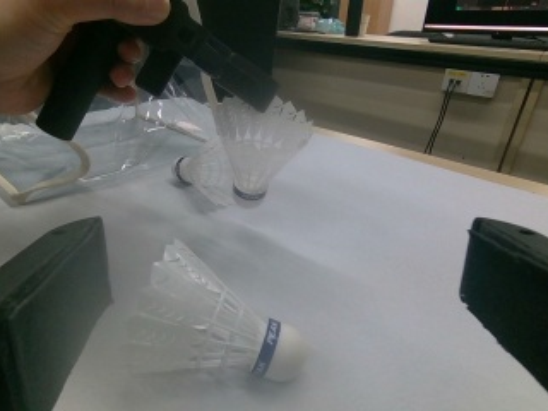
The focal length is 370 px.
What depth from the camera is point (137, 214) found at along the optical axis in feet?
1.010

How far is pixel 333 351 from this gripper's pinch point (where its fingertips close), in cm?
11.2

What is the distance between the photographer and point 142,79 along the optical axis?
21.8cm

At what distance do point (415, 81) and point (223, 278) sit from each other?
5.074ft

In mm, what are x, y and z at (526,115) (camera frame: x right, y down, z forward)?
(903, -323, 1383)

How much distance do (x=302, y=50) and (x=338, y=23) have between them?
0.334 metres

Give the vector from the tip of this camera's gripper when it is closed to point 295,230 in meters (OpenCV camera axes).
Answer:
(0.015, 0.014, 0.190)

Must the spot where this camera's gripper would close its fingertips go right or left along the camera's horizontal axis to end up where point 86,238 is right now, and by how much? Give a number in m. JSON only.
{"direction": "left", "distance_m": 0.041}

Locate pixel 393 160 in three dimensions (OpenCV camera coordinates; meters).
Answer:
(0.145, -0.056, 0.465)

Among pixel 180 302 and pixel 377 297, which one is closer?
pixel 180 302

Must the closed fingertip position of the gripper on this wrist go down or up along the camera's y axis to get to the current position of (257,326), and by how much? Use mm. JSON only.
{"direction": "down", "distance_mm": 49}

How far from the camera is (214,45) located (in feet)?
0.697

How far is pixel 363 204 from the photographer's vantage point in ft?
1.156

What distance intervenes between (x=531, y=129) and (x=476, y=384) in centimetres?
150.4

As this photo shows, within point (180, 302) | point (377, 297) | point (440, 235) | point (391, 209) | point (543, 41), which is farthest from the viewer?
point (543, 41)

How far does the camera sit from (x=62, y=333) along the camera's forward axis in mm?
66

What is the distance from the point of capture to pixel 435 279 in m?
0.258

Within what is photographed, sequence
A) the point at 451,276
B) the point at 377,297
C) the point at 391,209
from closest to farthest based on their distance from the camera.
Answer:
the point at 377,297 → the point at 451,276 → the point at 391,209

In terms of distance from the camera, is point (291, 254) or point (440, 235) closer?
point (291, 254)

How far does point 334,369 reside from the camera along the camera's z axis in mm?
187

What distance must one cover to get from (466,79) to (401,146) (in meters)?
0.355

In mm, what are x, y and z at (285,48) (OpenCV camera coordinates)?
(52, -774, 1842)

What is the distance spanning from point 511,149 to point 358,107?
624mm

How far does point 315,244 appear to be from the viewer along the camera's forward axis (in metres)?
0.288

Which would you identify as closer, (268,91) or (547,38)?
(268,91)

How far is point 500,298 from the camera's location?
3.21 inches

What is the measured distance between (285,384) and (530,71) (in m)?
1.556
